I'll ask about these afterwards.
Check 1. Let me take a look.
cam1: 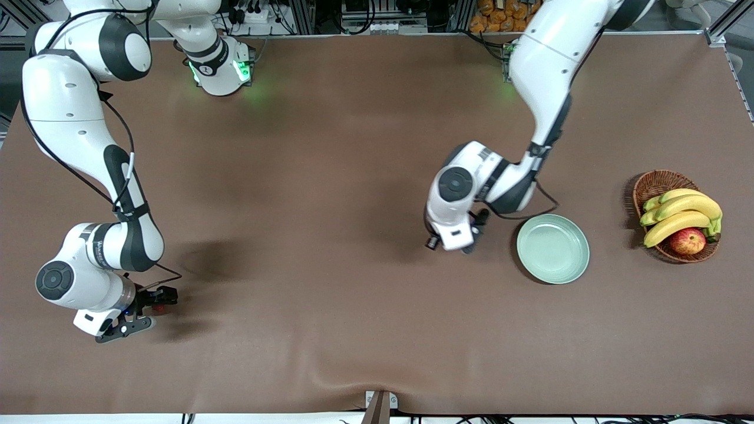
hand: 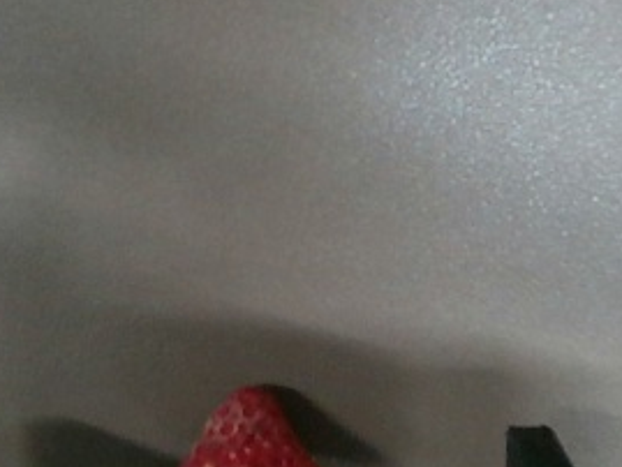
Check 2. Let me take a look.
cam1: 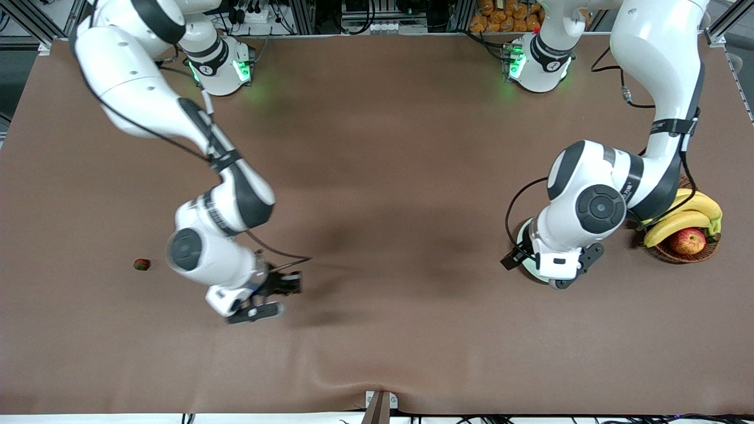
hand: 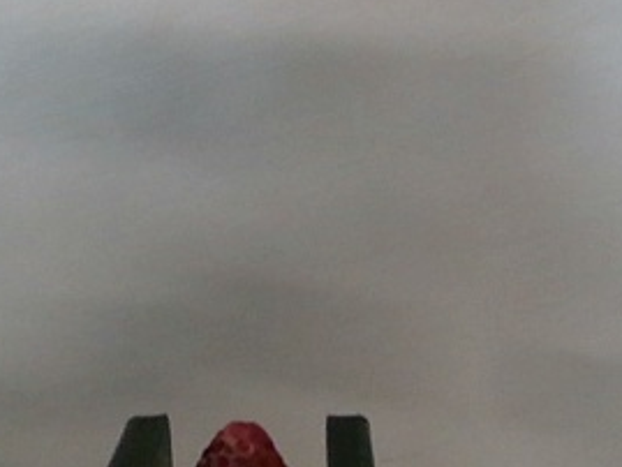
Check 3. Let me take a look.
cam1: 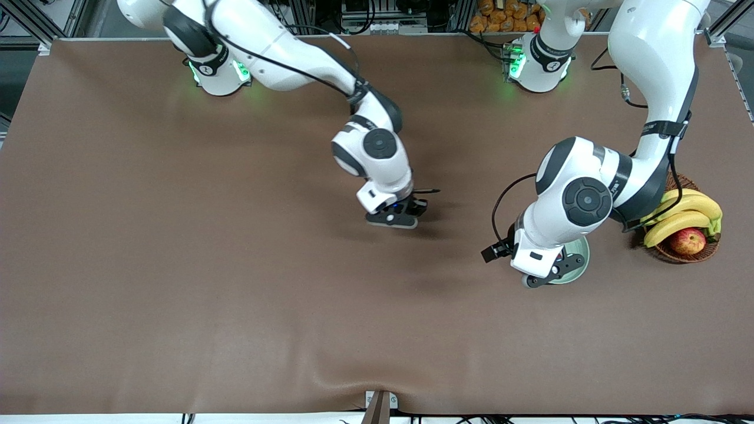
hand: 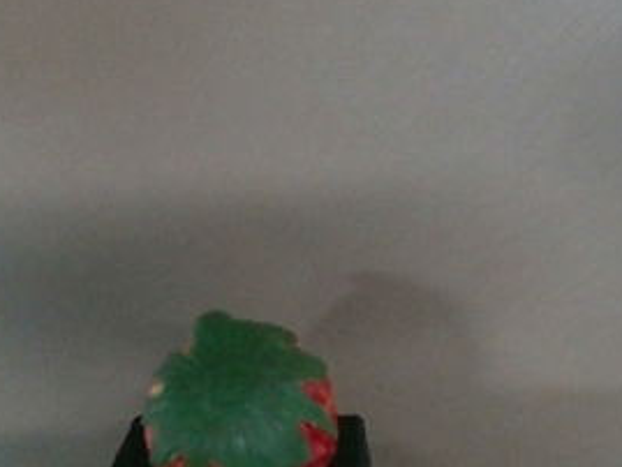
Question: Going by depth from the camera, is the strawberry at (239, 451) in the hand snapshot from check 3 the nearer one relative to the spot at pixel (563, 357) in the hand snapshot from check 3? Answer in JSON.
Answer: {"value": true}

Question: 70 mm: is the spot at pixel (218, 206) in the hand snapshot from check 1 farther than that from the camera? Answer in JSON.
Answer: {"value": true}

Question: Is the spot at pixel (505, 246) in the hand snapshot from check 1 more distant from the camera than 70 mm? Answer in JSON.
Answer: {"value": true}

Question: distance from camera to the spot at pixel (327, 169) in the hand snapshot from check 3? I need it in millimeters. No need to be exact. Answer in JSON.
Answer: {"value_mm": 182}

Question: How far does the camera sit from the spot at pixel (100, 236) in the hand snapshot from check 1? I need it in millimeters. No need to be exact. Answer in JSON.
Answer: {"value_mm": 154}

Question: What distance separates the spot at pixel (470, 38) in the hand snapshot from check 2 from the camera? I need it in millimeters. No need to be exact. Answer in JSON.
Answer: {"value_mm": 244}

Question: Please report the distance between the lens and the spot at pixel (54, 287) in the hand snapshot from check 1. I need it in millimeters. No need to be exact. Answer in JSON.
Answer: {"value_mm": 156}

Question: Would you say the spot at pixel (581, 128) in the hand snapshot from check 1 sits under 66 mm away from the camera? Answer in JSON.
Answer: {"value": false}

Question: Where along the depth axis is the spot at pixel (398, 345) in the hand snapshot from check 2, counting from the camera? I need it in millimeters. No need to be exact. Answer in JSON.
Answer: {"value_mm": 263}

